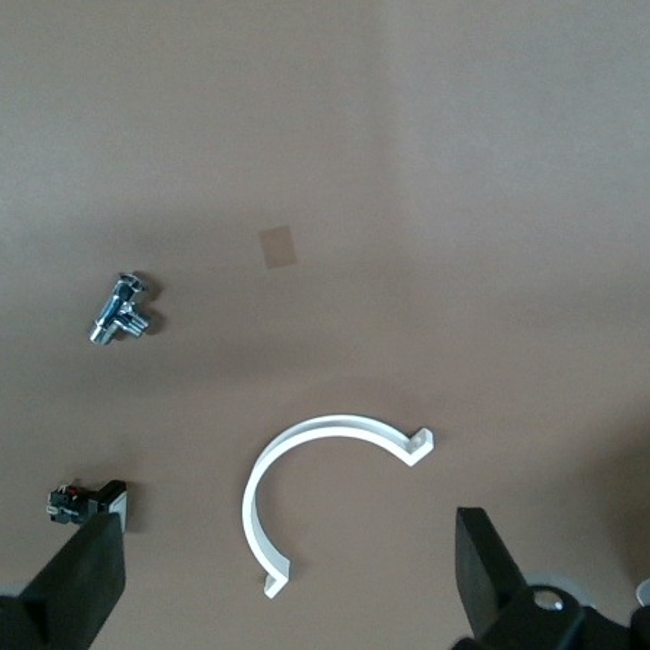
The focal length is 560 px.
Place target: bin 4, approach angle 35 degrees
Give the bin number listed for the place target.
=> Bin 4
If we only count the gripper's forward direction, how far is the metal fitting near [124, 309] from the fingertips?
=> 26.8 cm
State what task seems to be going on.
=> Picking up small parts
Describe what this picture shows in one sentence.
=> A robot gripper's black fingers frame a plain beige surface holding a white C-shaped plastic piece, a shiny metal fitting and a small black component.
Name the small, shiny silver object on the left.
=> A metal pipe fitting
Give me the in-plane correction for aiming the gripper at the metal fitting near [124, 309].
=> Left 14.6 cm, up 3.8 cm
